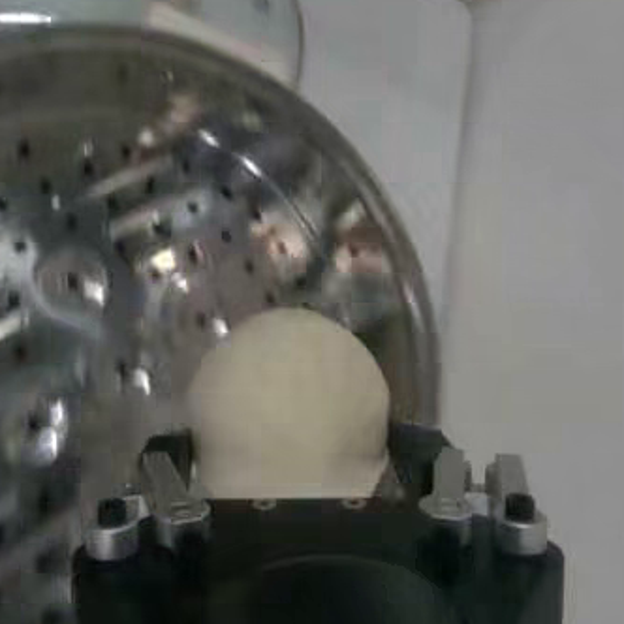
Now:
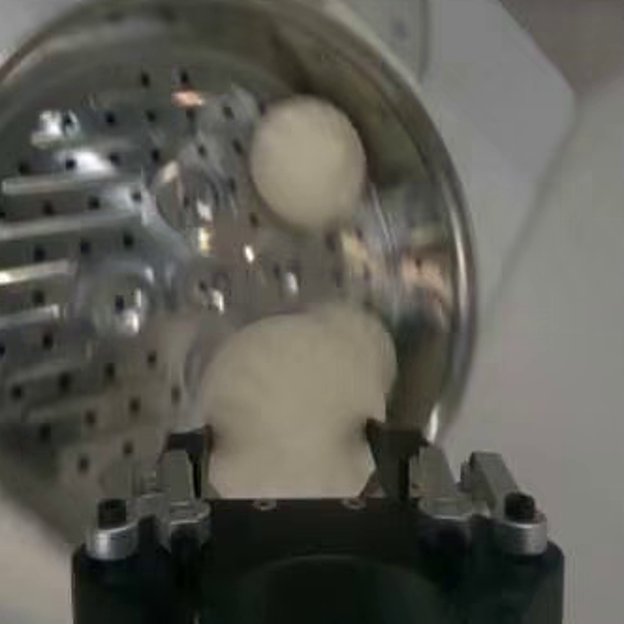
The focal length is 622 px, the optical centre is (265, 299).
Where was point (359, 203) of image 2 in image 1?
[269, 214]
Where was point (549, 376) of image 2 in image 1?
[533, 308]
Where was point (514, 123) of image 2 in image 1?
[414, 58]
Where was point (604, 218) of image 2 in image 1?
[536, 126]
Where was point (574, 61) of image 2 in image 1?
out of view
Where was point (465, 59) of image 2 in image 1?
[342, 10]
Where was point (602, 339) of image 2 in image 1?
[573, 253]
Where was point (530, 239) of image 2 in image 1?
[471, 170]
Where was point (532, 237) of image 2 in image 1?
[472, 167]
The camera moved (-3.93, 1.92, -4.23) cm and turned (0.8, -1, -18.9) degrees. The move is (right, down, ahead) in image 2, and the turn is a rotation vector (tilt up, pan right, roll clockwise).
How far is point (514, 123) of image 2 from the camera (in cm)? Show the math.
In image 1: (414, 58)
Lens distortion: small
Corrected for the turn = (414, 58) rotated by (-0.8, 1, 18.9) degrees = (493, 129)
Shift in x = 493 - 514 = -21 px
Pixels from centre = 493 - 265 = 228 px
Depth = (focal length × move right - pixels from centre × move ahead) / shift = (622 × (-3.93) - 228 × (-4.23)) / (-21) = (-2444.46 - (-964.44)) / (-21) = -1480.02 / (-21) = 70.5 cm
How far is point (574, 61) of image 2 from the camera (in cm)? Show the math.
In image 1: out of view, so can't triangulate
Depth ≈ 80.7 cm
